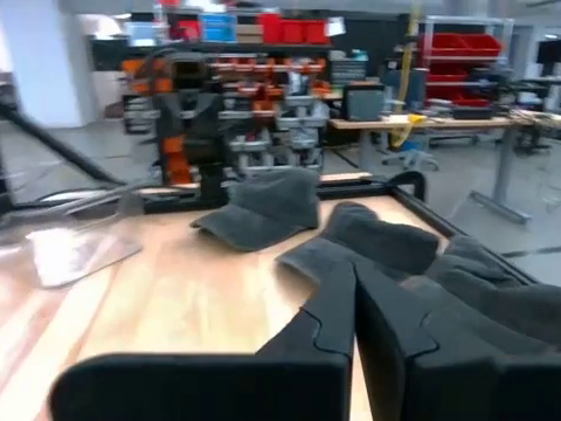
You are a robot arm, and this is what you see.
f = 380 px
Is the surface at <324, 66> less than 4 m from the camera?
Yes

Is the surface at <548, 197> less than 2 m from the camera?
No

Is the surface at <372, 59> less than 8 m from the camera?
Yes

